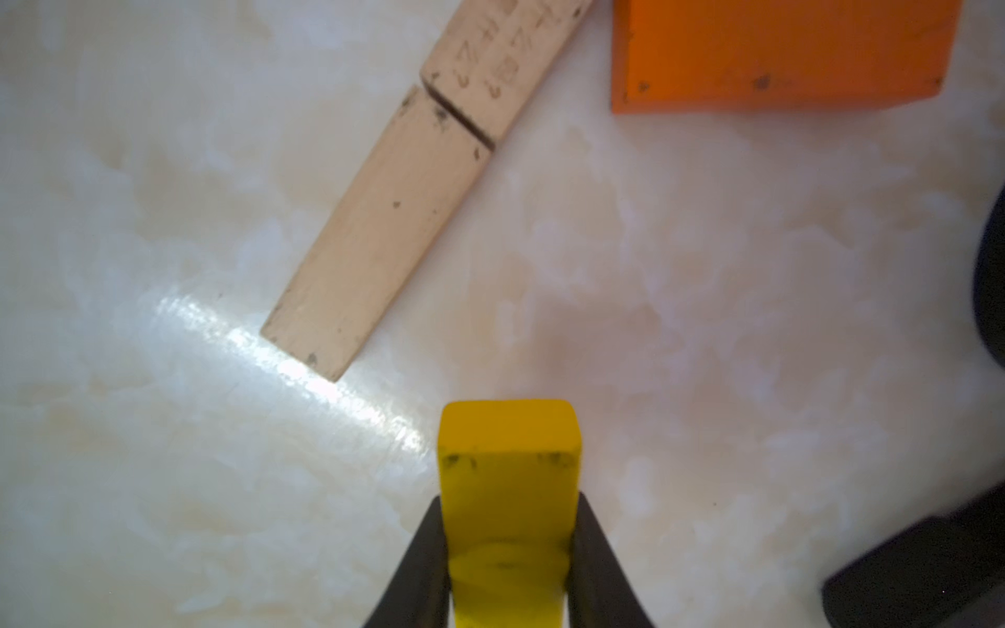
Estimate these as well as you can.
<question>please estimate depth for the yellow block at [511, 446]
I need it in meters.</question>
<answer>Roughly 0.072 m from the viewpoint.</answer>
<question>What's the biggest dimension of the plain wood block at [427, 160], in meters?</question>
<answer>Around 0.075 m, longest side.</answer>
<question>What distance is there between the orange block at [699, 53] and the yellow block at [511, 446], in meters?</question>
<answer>About 0.103 m, straight-line.</answer>
<question>what is distance of the plain wood block at [427, 160] to the camera
I need it in meters.</question>
<answer>Somewhere near 0.093 m.</answer>
